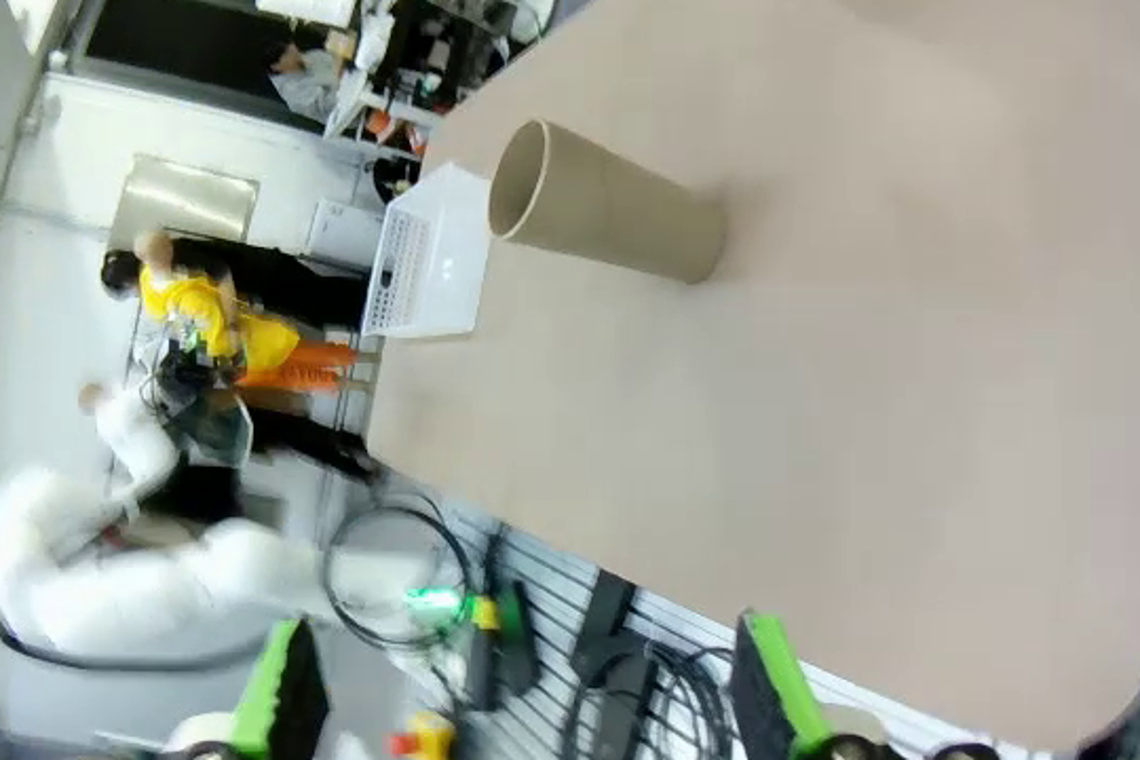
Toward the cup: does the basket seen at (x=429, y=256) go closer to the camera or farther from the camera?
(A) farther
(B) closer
B
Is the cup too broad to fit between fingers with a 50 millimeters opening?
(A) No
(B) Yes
B
